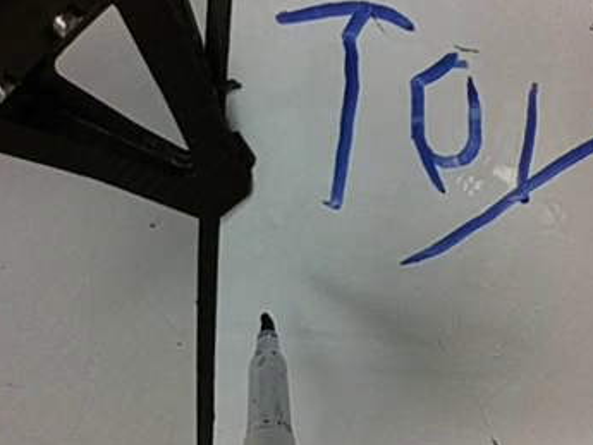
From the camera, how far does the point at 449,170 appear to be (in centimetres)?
15.1

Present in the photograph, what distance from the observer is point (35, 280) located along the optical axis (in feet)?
1.01

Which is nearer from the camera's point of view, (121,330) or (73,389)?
(73,389)

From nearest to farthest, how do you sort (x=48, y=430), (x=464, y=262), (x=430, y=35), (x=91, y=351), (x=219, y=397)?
(x=430, y=35) < (x=464, y=262) < (x=219, y=397) < (x=48, y=430) < (x=91, y=351)

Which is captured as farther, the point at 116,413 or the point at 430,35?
the point at 116,413

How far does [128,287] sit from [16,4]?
0.21 meters

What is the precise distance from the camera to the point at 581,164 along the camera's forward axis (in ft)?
0.47

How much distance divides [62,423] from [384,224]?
0.632ft

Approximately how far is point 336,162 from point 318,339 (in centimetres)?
5.8

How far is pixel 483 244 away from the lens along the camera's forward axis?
15.8 centimetres

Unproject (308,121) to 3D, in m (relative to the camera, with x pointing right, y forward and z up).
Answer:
(0.003, 0.151, 0.026)

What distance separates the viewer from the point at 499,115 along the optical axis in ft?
0.47

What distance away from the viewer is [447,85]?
0.464ft

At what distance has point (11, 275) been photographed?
31.0 cm

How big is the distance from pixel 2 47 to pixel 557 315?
164 mm

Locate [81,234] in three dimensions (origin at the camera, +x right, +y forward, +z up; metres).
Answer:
(-0.125, 0.331, -0.006)

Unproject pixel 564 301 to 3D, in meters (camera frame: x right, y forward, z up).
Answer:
(0.079, 0.161, -0.023)

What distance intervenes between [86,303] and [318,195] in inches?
7.54

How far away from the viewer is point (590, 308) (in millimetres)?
160

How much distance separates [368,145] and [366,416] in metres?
0.09

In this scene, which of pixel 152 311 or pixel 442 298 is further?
pixel 152 311

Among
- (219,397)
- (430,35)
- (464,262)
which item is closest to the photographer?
(430,35)

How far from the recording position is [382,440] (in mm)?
195
